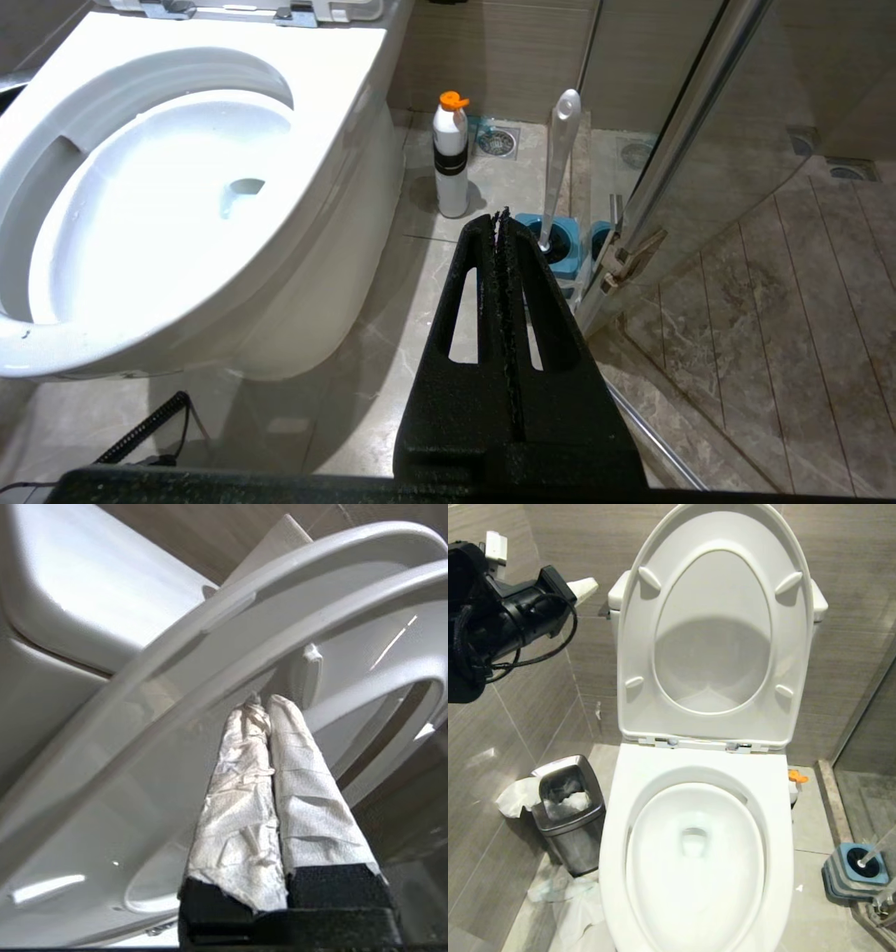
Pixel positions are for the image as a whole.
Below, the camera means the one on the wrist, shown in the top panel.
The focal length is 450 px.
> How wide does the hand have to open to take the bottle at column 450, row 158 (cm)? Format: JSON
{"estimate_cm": 6.1}
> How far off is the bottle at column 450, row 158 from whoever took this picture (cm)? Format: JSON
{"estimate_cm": 77.1}
